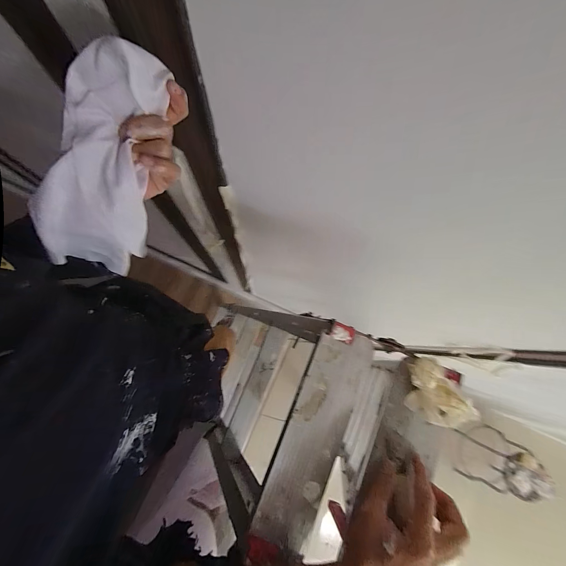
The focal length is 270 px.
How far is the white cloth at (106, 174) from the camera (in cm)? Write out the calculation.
Edges: (118, 37), (82, 259)
Physical size: about 23.7 cm
Size in pixels = sqrt((118 - 82)^2 + (259 - 37)^2) = 225 px
Depth = focal length * physical size / size in pixels = 270 * 23.7 / 225 = 28.4 cm
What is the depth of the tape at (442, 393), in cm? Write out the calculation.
Edges: (407, 361), (462, 426)
Physical size: about 10.8 cm
Size in pixels = sqrt((462 - 407)^2 + (426 - 361)^2) = 85 px
Depth = focal length * physical size / size in pixels = 270 * 10.8 / 85 = 34.3 cm
